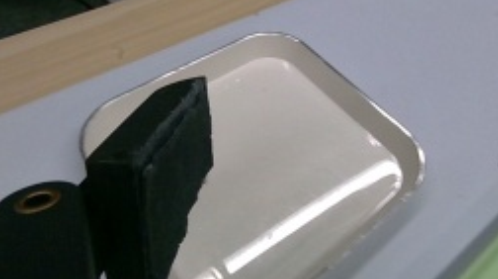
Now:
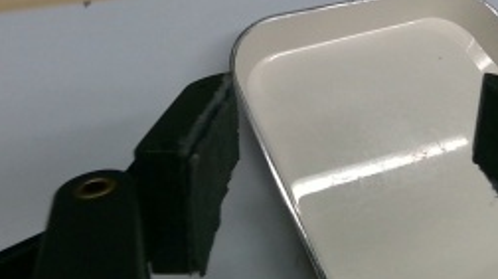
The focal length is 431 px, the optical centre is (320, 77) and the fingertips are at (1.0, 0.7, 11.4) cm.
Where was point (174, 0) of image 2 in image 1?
[40, 106]
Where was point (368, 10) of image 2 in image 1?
[195, 71]
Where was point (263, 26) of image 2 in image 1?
[105, 110]
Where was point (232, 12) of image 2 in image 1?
[87, 105]
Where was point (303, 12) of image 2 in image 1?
[138, 89]
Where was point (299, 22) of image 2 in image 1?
[134, 98]
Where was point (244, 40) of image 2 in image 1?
[89, 127]
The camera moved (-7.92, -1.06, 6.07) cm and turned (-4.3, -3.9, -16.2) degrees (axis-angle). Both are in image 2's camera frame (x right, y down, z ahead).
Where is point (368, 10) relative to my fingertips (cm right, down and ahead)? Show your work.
Match in image 1: (195, 71)
Lens distortion: small
Without the rotation = (195, 71) rotated by (4.3, 3.9, 16.2) degrees = (236, 9)
Shift in x = 236 - 368 = -132 px
Pixels from centre = 236 - 320 = -84 px
Depth = (focal length * move right - pixels from centre * move ahead) / shift = (431 * (-7.92) - (-84) * 6.07) / (-132) = (-3413.52 - (-509.88)) / (-132) = -2903.64 / (-132) = 22.0 cm
Right of the camera = (x - centre x) * depth / focal length = (368 - 320) * 22.0 / 431 = 2.5 cm
Down from the camera = (y - centre y) * depth / focal length = (10 - 77) * 22.0 / 431 = -3.4 cm
Offset = (right, down, depth) - fingertips = (2.5, -3.4, 22.0) - (1.0, 0.7, 11.4) = (1.5, -4.1, 10.6) cm
Between the fingers? no
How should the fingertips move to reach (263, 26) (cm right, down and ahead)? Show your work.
Match in image 1: (105, 110)
Lens distortion: small
Without the rotation = (105, 110) rotated by (4.3, 3.9, 16.2) degrees = (144, 22)
Shift in x = 144 - 263 = -119 px
Pixels from centre = 144 - 320 = -176 px
Depth = (focal length * move right - pixels from centre * move ahead) / shift = (431 * (-7.92) - (-176) * 6.07) / (-119) = (-3413.52 - (-1068.32)) / (-119) = -2345.2 / (-119) = 19.7 cm
Right of the camera = (x - centre x) * depth / focal length = (263 - 320) * 19.7 / 431 = -2.6 cm
Down from the camera = (y - centre y) * depth / focal length = (26 - 77) * 19.7 / 431 = -2.3 cm
Offset = (right, down, depth) - fingertips = (-2.6, -2.3, 19.7) - (1.0, 0.7, 11.4) = (-3.6, -3.0, 8.3) cm
Between the fingers? no
